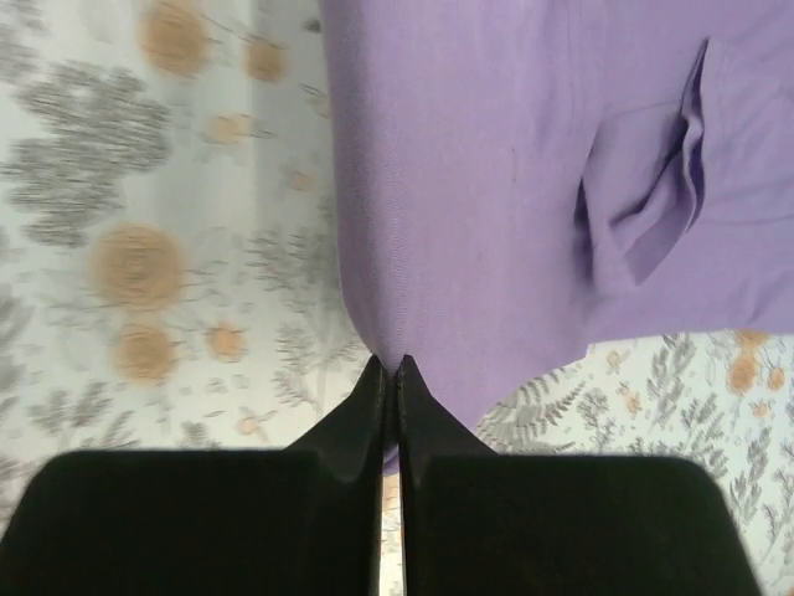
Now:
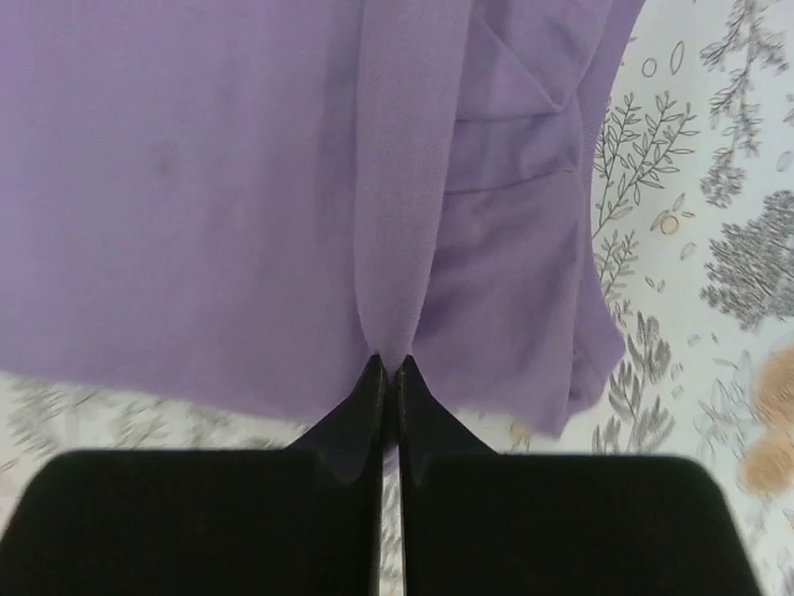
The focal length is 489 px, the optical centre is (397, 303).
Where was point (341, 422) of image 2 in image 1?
on the gripper
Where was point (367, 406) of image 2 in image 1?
on the gripper
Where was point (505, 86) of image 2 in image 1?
[629, 136]
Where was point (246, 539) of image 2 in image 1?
on the gripper
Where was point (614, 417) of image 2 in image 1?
[665, 347]
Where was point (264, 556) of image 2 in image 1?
on the gripper
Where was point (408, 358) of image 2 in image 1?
on the gripper
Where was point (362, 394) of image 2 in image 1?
on the gripper
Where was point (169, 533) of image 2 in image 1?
on the gripper
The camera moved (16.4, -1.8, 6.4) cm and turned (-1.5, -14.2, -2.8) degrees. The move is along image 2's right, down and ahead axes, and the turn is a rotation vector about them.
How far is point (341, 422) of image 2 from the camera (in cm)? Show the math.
In image 1: it moves with the camera, so can't triangulate
Estimated depth ≈ 9.2 cm
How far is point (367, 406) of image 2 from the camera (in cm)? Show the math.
In image 1: it moves with the camera, so can't triangulate
Estimated depth ≈ 10.1 cm
